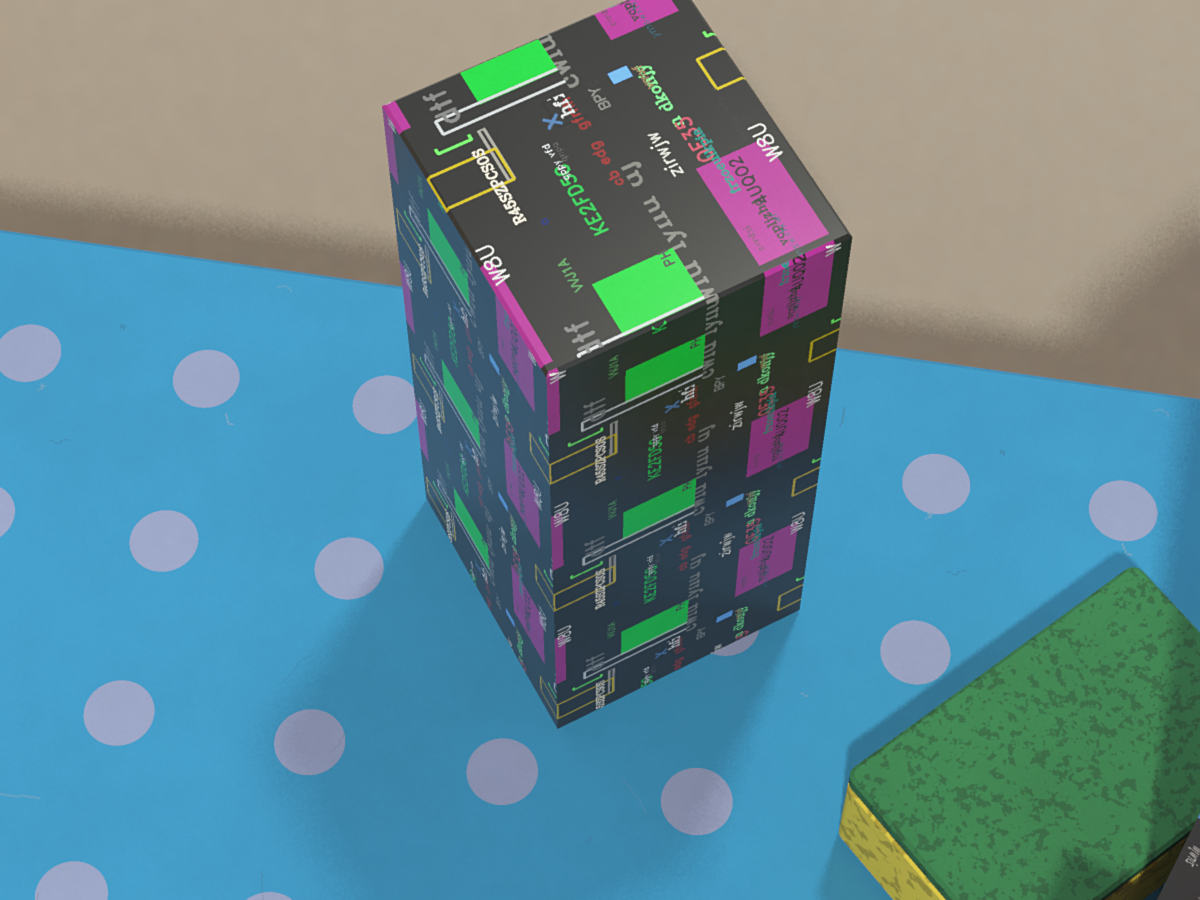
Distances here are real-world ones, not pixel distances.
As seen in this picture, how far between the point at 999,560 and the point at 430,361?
0.17 m

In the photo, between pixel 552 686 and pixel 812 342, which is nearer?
pixel 812 342

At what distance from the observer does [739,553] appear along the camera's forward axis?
0.71 metres

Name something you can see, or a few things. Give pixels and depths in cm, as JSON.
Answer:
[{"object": "box", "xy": [616, 344], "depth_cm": 59.3}]

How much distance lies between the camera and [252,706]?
753mm

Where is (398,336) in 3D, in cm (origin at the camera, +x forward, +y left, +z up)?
(80.5, 5.5, 3.1)

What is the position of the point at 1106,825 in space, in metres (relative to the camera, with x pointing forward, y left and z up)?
(0.695, -0.120, -0.089)

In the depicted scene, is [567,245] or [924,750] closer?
[567,245]

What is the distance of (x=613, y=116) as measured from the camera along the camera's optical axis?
2.030 feet

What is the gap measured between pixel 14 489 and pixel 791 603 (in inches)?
8.21

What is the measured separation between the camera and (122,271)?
81.5 centimetres

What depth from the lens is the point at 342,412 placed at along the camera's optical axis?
31.24 inches

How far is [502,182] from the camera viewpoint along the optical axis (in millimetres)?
611

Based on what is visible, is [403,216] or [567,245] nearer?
[567,245]

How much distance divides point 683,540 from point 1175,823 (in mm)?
134

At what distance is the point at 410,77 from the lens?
129.5 cm

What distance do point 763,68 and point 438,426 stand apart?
560 mm

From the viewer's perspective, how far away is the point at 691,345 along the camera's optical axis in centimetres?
61.0
